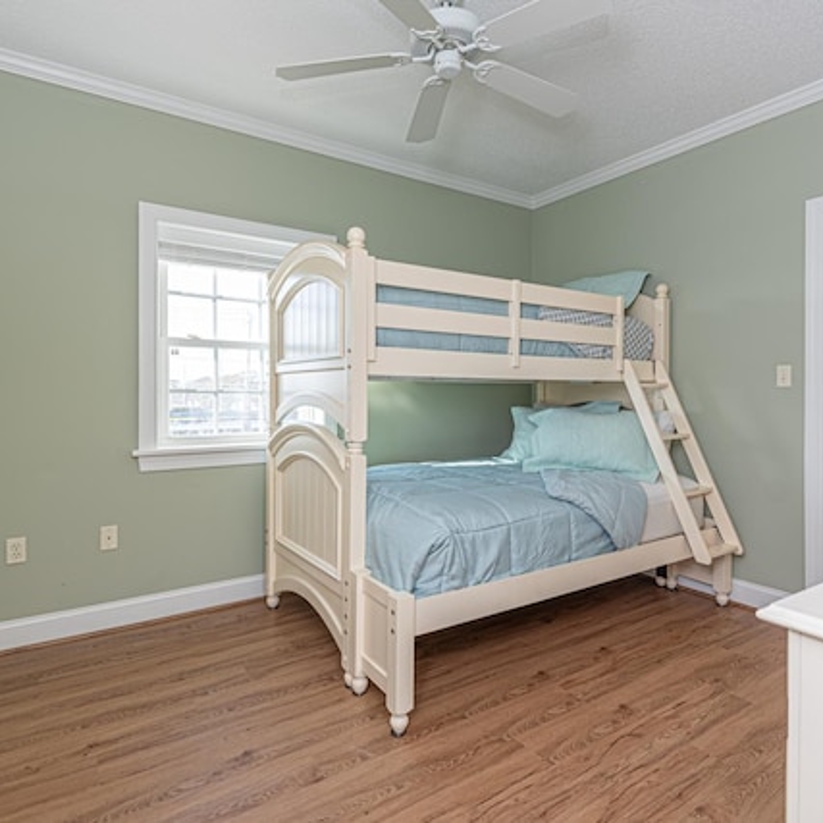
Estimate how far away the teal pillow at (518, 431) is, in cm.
337.3
